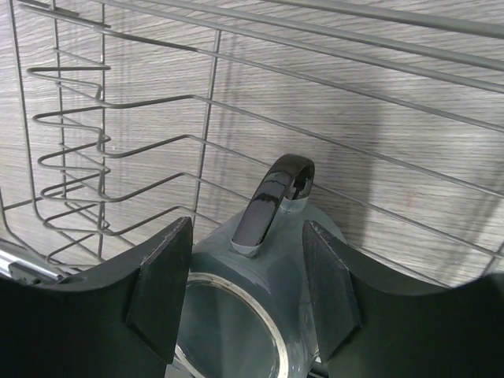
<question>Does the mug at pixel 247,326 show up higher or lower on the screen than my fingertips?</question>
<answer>The mug at pixel 247,326 is lower in the photo.</answer>
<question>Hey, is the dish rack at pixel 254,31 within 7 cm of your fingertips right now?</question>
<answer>no</answer>
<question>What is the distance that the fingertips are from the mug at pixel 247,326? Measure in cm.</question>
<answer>Around 4.5 cm, I'd say.</answer>
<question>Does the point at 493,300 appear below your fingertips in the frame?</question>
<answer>Yes.</answer>
